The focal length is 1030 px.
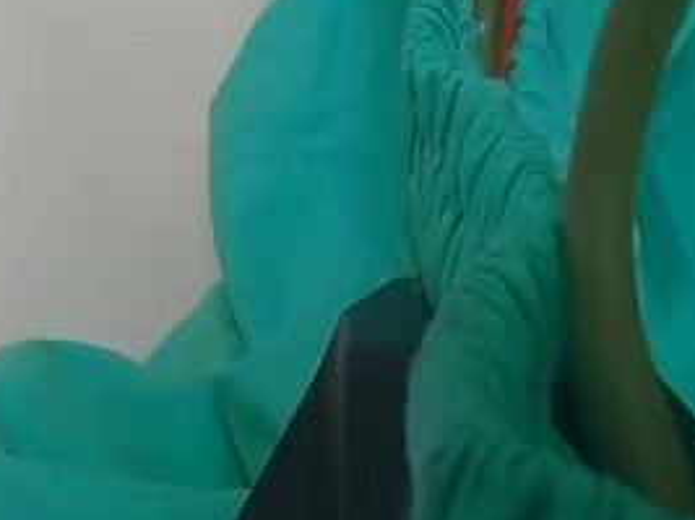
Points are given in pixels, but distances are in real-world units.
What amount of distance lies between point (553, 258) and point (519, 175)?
10 millimetres

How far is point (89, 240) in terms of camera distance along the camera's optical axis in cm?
22.8

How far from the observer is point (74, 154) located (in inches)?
9.32

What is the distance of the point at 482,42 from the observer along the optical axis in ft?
0.334

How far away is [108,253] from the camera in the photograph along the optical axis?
225 millimetres

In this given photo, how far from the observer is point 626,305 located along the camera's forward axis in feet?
0.209

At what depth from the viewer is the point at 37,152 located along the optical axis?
239 millimetres

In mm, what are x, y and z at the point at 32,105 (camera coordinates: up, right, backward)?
(37, -74, -244)

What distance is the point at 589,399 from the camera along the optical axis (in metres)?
0.064

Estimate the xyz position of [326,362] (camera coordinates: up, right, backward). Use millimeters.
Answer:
(-7, -1, -71)

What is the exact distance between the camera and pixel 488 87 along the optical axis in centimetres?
8.4

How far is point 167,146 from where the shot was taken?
0.232 meters

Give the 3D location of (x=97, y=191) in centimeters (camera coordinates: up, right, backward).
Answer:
(1.6, -5.6, -23.2)
